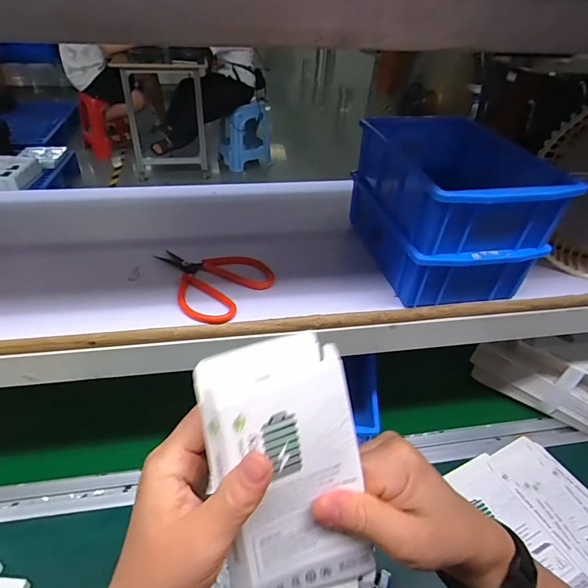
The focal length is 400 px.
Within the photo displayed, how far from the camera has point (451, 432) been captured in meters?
0.55

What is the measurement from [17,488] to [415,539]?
0.47 m

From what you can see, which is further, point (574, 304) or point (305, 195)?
point (305, 195)

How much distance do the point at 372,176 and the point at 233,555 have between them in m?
0.37

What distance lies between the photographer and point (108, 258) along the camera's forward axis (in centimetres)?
52.4

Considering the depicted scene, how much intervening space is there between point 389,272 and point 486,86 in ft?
2.36

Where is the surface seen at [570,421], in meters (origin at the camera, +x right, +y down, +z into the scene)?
(0.374, 0.174, 0.559)

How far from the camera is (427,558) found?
227mm

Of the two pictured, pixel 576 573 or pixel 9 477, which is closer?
pixel 576 573

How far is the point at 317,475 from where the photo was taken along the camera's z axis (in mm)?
231

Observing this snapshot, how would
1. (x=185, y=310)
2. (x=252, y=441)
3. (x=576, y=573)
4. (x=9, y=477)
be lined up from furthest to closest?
(x=9, y=477) > (x=576, y=573) > (x=185, y=310) > (x=252, y=441)

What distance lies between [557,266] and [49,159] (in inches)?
109.67

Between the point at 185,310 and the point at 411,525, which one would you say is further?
the point at 185,310

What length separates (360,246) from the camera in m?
0.48

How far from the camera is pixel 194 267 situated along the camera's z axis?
1.369 feet

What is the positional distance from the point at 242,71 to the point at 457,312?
260.7 cm

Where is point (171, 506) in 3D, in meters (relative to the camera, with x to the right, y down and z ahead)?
(-0.064, 0.110, 0.205)

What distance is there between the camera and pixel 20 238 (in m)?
0.53

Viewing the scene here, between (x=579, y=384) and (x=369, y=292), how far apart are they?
1.142ft

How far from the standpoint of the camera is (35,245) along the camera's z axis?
0.53 meters

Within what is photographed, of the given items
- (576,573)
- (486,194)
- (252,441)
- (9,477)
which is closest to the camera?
(252,441)

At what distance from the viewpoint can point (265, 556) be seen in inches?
8.83

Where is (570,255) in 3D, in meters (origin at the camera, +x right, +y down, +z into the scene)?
(0.320, -0.044, 0.484)
